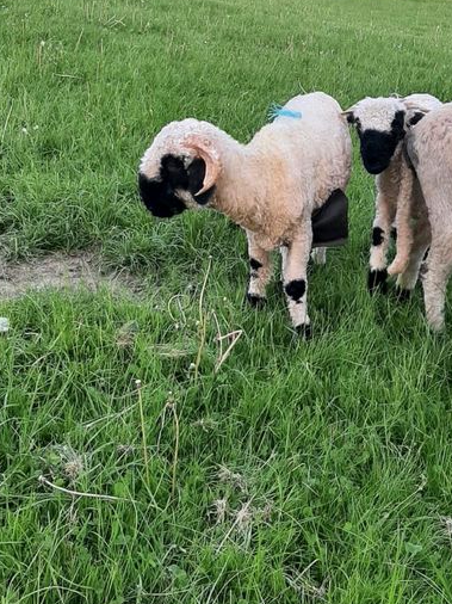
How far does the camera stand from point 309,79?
7.42 metres

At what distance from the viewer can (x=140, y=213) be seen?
443 centimetres

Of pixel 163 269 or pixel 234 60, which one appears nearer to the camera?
pixel 163 269

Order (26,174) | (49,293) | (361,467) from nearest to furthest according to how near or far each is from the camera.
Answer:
1. (361,467)
2. (49,293)
3. (26,174)

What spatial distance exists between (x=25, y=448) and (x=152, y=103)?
3761 millimetres

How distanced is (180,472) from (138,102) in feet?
12.4

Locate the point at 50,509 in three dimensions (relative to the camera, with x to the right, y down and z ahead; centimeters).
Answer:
(-52, 61, 252)

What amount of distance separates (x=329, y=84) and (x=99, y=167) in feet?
10.8

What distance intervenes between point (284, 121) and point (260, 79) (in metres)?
3.51

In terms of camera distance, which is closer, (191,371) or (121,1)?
(191,371)

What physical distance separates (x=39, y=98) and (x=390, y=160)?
322cm

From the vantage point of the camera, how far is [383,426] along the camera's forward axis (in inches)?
115

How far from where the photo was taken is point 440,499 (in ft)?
8.70

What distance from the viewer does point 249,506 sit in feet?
8.29

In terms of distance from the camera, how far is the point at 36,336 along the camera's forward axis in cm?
327

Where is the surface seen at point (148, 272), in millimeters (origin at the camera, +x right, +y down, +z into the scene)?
(-391, -155, 4041)

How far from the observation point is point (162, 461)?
266cm

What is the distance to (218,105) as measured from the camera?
607 cm

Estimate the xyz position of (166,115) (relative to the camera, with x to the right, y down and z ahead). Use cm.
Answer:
(-45, -139, 573)

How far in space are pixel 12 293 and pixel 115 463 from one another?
139cm

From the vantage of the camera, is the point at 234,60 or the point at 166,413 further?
the point at 234,60

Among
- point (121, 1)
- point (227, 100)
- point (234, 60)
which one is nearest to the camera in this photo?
point (227, 100)

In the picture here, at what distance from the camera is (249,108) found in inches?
242
